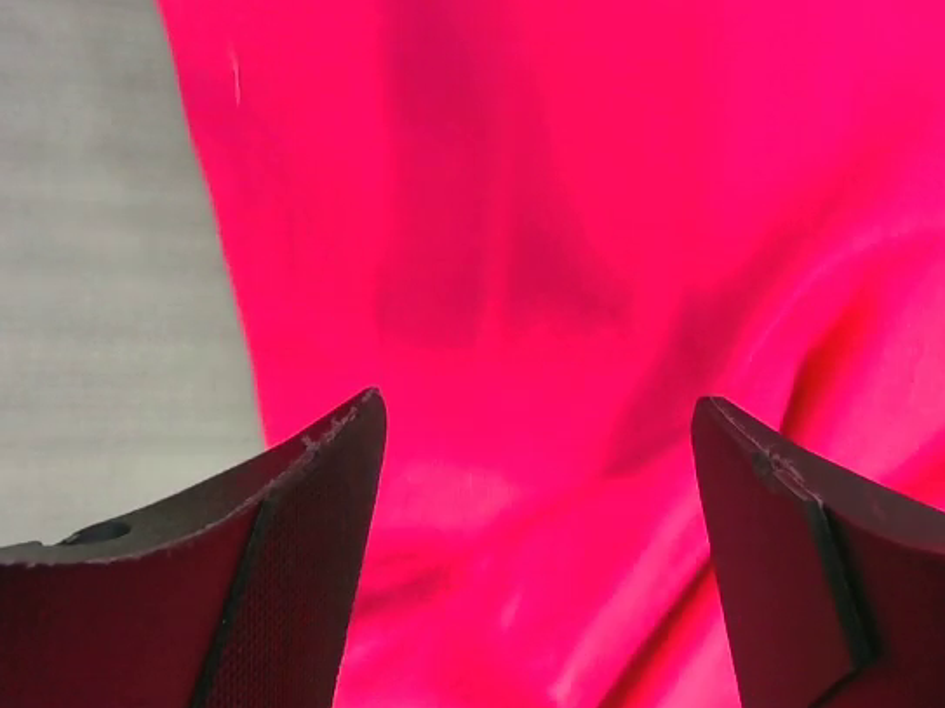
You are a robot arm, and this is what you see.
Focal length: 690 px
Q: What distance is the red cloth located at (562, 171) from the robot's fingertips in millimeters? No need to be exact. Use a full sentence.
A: The red cloth sits 52 millimetres from the gripper's fingertips.
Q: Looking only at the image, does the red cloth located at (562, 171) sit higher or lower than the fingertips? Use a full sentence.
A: In the image, the red cloth located at (562, 171) appears higher than the fingertips.
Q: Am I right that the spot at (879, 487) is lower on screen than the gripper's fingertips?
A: Yes.
